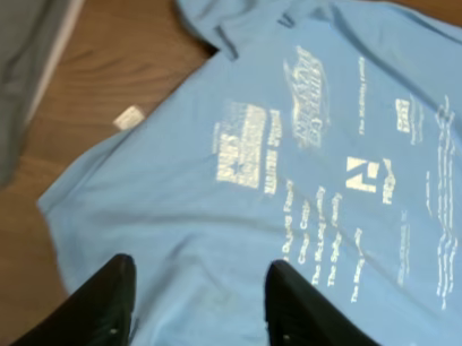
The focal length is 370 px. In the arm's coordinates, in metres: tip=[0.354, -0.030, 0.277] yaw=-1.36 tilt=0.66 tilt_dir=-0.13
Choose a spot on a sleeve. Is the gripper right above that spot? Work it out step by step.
Sleeve: pixel (230, 13)
Spot straight below the gripper: (130, 219)
Offset right in the image ≈ 0.099 m
Offset up in the image ≈ 0.224 m
Image right, in the arm's axes = (cos(yaw), sin(yaw)) = (cos(-1.36), sin(-1.36)) = (0.209, -0.978)
Image up, in the arm's axes = (-sin(yaw), cos(yaw)) = (0.978, 0.209)
Move = offset right * image right + offset up * image up = 0.099 * (0.209, -0.978) + 0.224 * (0.978, 0.209) = (0.240, -0.050) m
New position = tip + move = (0.354, -0.030) + (0.240, -0.050) = (0.594, -0.080) m
Length of the move = sqrt(0.240^2 + (-0.050)^2) = 0.245 m
Lined up (within 0.02 m)? 0.245 >= 0.02, so no
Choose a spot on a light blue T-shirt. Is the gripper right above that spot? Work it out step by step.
Light blue T-shirt: pixel (349, 153)
Spot straight below the gripper: (130, 219)
Offset right in the image ≈ 0.251 m
Offset up in the image ≈ 0.076 m
Image right, in the arm's axes = (cos(yaw), sin(yaw)) = (cos(-1.36), sin(-1.36)) = (0.209, -0.978)
Image up, in the arm's axes = (-sin(yaw), cos(yaw)) = (0.978, 0.209)
Move = offset right * image right + offset up * image up = 0.251 * (0.209, -0.978) + 0.076 * (0.978, 0.209) = (0.127, -0.230) m
New position = tip + move = (0.354, -0.030) + (0.127, -0.230) = (0.481, -0.260) m
Length of the move = sqrt(0.127^2 + (-0.230)^2) = 0.263 m
Lined up (within 0.02 m)? 0.263 >= 0.02, so no
